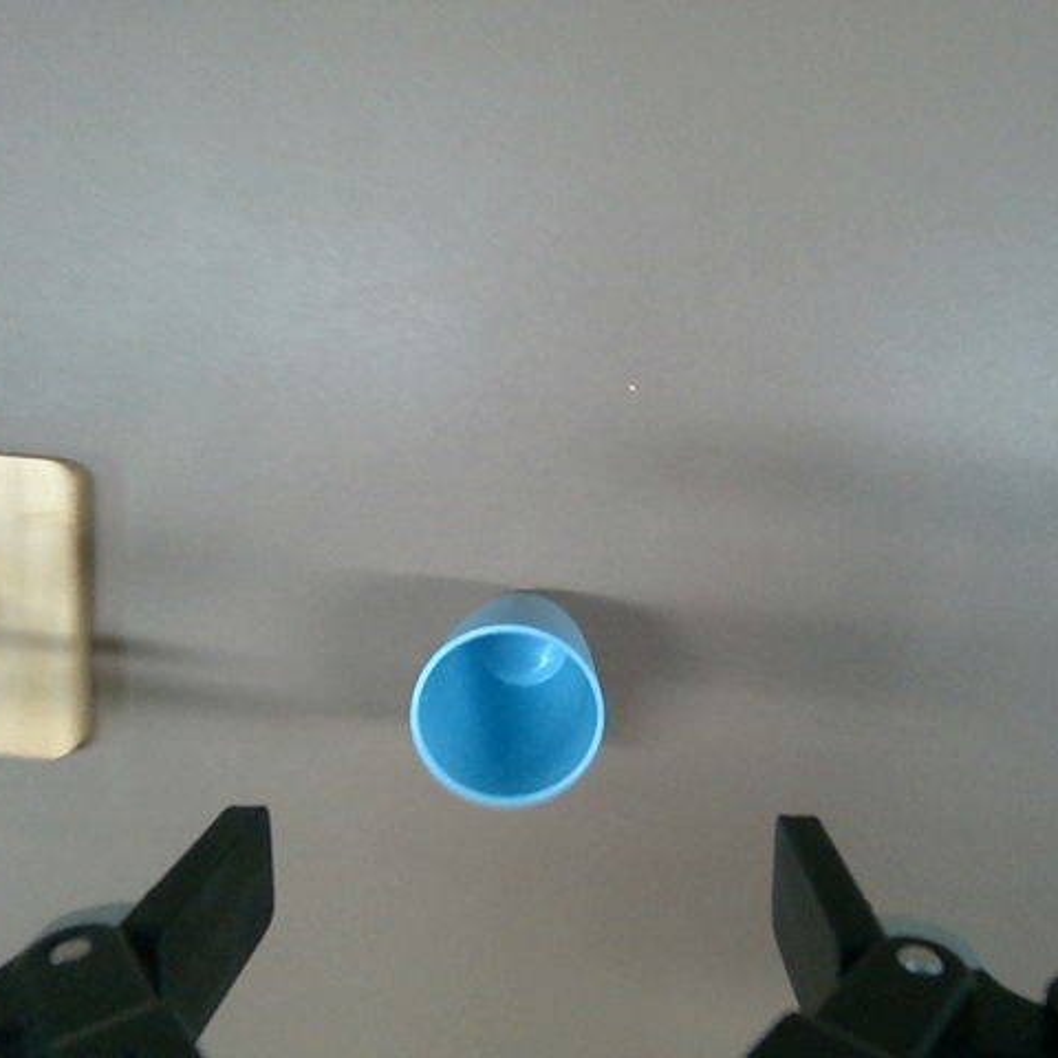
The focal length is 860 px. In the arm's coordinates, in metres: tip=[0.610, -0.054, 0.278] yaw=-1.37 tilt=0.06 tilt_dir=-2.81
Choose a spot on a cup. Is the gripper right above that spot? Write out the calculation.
Cup: pixel (510, 704)
Spot straight below the gripper: (554, 579)
Offset right in the image ≈ -0.023 m
Offset up in the image ≈ -0.062 m
Image right, in the arm's axes = (cos(yaw), sin(yaw)) = (cos(-1.37), sin(-1.37)) = (0.199, -0.980)
Image up, in the arm's axes = (-sin(yaw), cos(yaw)) = (0.980, 0.199)
Move = offset right * image right + offset up * image up = -0.023 * (0.199, -0.980) + (-0.062) * (0.980, 0.199) = (-0.065, 0.010) m
New position = tip + move = (0.610, -0.054) + (-0.065, 0.010) = (0.545, -0.044) m
Distance to move = sqrt((-0.065)^2 + 0.010^2) = 0.066 m
Lined up (within 0.02 m)? 0.066 >= 0.02, so no
